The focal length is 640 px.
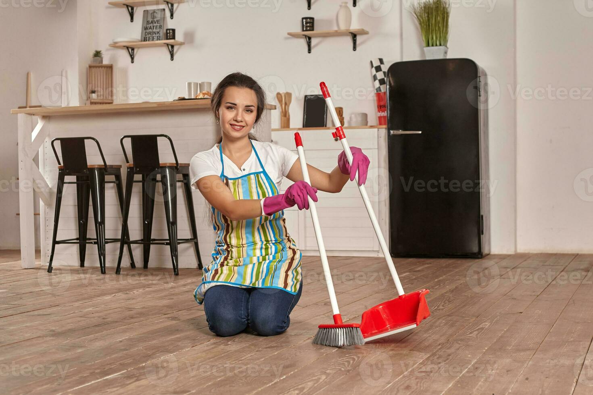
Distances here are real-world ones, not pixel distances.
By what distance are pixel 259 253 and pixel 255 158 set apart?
1.19 ft

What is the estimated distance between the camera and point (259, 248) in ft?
7.48

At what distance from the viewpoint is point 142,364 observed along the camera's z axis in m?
1.85

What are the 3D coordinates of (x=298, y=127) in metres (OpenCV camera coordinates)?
(0.02, -0.61, 5.54)

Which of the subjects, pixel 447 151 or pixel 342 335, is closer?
pixel 342 335

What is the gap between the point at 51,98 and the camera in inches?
235

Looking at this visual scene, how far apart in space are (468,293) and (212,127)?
193cm

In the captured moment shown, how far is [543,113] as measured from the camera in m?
4.89

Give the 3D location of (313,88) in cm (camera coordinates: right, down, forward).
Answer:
(14, -94, 549)

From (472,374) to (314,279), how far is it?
6.52ft

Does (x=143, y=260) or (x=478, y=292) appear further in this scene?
(x=143, y=260)

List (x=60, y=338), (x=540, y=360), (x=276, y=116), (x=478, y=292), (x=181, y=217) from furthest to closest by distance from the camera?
(x=276, y=116), (x=181, y=217), (x=478, y=292), (x=60, y=338), (x=540, y=360)

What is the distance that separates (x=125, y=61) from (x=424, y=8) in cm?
295

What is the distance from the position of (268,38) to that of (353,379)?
4426 millimetres

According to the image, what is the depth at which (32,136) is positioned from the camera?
445cm

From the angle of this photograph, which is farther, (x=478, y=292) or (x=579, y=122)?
(x=579, y=122)

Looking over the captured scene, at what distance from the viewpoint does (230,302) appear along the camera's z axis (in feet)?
7.26

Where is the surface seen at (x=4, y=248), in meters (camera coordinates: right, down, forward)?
(-2.71, 0.47, 5.90)

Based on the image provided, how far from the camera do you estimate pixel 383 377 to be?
5.46 ft

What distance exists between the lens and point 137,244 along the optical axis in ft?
13.6

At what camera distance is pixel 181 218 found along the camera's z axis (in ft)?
13.7

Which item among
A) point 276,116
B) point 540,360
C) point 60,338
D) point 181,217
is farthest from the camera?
point 276,116

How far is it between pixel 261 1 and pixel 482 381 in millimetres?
4670
